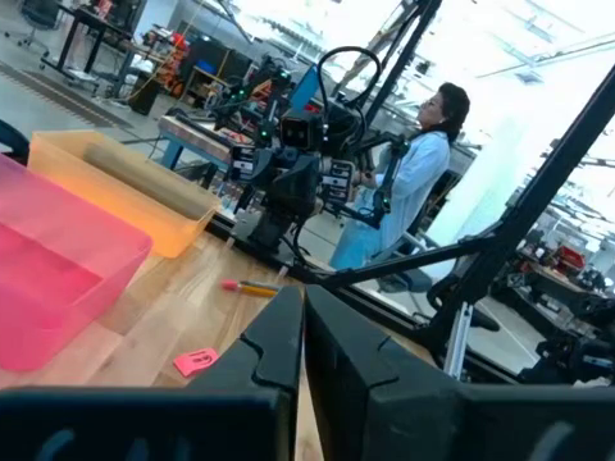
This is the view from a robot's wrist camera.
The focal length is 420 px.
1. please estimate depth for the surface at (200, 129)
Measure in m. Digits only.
1.87
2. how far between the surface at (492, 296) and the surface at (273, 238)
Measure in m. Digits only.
0.52
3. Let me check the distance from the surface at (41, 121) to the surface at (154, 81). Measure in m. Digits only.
1.52
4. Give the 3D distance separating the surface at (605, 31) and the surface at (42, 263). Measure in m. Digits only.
5.04
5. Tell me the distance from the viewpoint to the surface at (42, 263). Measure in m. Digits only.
0.40
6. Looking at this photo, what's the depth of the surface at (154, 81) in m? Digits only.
4.34
